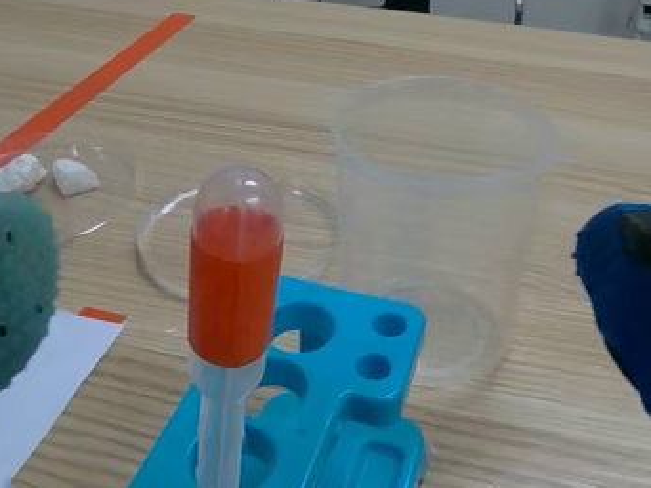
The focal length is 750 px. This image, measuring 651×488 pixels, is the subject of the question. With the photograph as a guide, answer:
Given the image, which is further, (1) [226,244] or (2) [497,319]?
(2) [497,319]

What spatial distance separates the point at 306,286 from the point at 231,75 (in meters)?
0.314

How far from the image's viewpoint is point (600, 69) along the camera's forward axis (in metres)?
0.510

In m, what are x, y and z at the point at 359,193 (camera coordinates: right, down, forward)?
(0.011, -0.016, 0.238)

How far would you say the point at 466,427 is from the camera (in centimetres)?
26.5

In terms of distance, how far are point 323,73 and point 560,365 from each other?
28.1 centimetres

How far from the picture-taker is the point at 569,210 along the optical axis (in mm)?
374

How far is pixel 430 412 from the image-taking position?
0.890 ft

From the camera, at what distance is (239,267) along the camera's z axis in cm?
9.7

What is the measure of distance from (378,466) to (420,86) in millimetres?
132

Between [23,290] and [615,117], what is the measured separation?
420mm

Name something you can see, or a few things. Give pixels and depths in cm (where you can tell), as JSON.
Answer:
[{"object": "dropper", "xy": [233, 283], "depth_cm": 9.8}, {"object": "clear cup", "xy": [443, 237]}]

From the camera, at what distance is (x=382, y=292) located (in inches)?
10.12

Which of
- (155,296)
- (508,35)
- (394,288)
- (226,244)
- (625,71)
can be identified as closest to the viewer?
(226,244)

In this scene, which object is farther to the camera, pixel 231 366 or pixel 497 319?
pixel 497 319

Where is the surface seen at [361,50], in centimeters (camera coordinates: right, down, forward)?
(2.6, -14.0, 53.3)

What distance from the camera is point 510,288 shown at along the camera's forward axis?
10.11 inches

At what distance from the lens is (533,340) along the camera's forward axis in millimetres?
300
